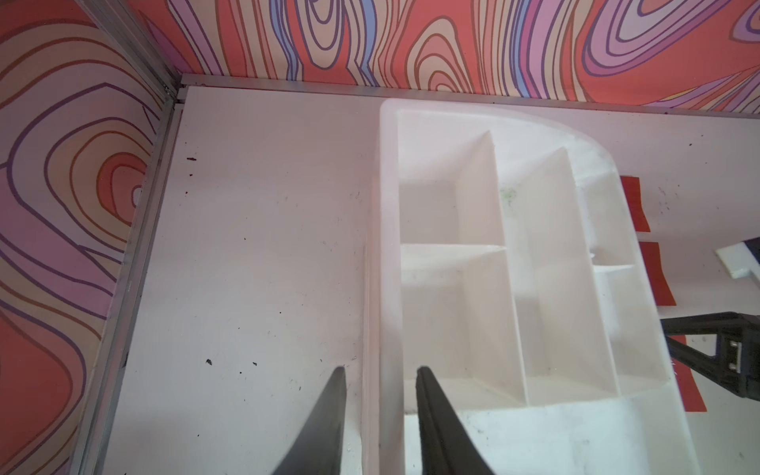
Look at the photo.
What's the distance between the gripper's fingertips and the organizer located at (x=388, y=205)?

6.6 cm.

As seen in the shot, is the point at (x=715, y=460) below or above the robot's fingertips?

Below.

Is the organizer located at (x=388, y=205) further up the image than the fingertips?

Yes.

